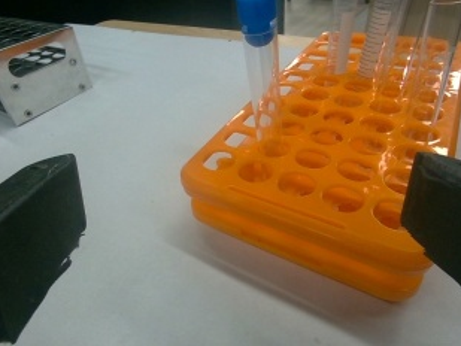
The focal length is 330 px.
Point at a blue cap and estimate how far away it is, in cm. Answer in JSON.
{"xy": [261, 8], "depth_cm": 12.8}
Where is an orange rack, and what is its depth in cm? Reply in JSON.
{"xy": [308, 202], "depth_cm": 14.7}
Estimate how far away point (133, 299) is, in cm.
17.3
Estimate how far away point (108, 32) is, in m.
0.59
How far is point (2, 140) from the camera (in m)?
0.32
